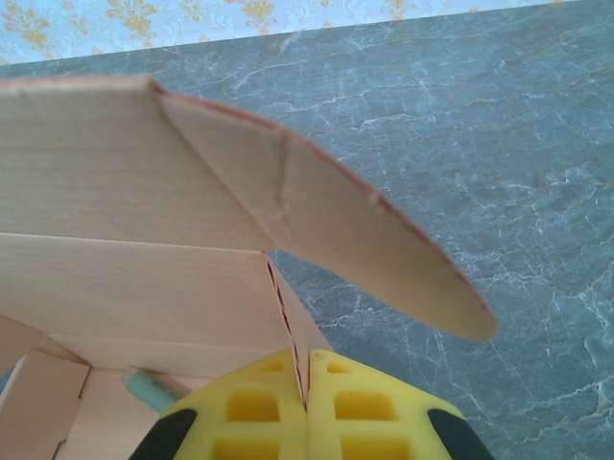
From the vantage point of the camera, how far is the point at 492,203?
0.757 ft

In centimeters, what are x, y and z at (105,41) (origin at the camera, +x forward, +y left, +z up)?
(44.0, 24.4, 22.0)

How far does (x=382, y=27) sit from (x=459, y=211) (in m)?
0.234

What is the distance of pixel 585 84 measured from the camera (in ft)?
0.906

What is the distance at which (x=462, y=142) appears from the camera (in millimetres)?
264

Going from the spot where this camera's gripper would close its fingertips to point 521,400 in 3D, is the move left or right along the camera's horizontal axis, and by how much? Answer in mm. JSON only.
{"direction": "right", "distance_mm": 95}

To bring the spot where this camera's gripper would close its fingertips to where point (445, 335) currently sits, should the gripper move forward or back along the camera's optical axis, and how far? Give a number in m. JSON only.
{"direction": "forward", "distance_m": 0.098}

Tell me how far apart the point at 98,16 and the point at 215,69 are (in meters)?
0.166

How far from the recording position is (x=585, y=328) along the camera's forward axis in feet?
0.595

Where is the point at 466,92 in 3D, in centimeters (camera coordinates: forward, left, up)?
(29.3, -12.2, 10.6)

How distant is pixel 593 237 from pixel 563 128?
0.089m

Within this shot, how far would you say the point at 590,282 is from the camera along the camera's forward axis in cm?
19.4

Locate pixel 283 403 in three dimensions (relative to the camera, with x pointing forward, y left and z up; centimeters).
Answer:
(6.7, 0.5, -3.2)

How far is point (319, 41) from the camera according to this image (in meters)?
0.373

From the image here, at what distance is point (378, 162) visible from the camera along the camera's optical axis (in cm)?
26.7

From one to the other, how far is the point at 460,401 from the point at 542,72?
0.260 metres

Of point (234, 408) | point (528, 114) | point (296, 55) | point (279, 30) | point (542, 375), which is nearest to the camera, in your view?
point (234, 408)

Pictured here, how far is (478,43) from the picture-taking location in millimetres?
328

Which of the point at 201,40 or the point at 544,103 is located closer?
the point at 544,103

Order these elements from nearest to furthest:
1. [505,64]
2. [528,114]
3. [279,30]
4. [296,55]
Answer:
1. [528,114]
2. [505,64]
3. [296,55]
4. [279,30]

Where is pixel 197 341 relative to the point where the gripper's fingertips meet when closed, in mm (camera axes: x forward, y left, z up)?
(35, 40, -4)

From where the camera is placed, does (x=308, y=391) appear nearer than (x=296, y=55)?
Yes

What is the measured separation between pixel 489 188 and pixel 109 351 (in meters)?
0.228

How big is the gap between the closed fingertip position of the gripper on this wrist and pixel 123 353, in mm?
101

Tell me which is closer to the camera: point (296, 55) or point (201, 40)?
point (296, 55)

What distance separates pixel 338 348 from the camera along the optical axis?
196 mm

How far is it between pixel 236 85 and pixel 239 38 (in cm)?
8.9
